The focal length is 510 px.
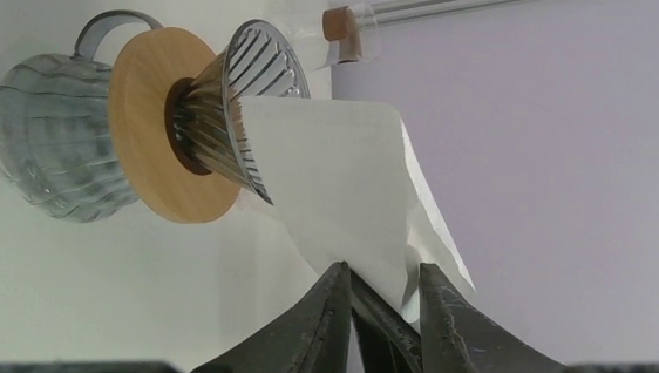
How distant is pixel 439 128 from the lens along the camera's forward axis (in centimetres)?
87.2

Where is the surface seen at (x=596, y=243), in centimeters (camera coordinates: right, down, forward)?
(42.0, 8.9, 74.5)

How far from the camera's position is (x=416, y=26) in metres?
0.921

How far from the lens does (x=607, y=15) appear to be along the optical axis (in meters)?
0.799

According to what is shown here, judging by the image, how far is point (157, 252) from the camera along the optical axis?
17.55 inches

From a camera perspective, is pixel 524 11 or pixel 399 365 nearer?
pixel 399 365

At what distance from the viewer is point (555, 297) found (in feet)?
2.472

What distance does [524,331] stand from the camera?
2.497ft

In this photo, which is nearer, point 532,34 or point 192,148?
point 192,148

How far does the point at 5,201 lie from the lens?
326mm

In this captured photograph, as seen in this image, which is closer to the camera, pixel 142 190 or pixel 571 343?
pixel 142 190

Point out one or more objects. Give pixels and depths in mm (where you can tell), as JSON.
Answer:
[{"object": "dripper", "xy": [253, 82], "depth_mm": 342}, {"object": "coffee filter", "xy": [340, 184], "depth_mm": 160}, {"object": "glass carafe", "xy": [47, 160]}]

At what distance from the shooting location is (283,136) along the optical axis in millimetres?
162

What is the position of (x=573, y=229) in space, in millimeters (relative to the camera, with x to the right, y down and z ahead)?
(390, 68, 761)

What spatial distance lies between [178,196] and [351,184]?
6.95 inches

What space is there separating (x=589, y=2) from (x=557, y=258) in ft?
1.423

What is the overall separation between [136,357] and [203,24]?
1.092 feet

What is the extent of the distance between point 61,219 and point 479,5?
2.501 ft
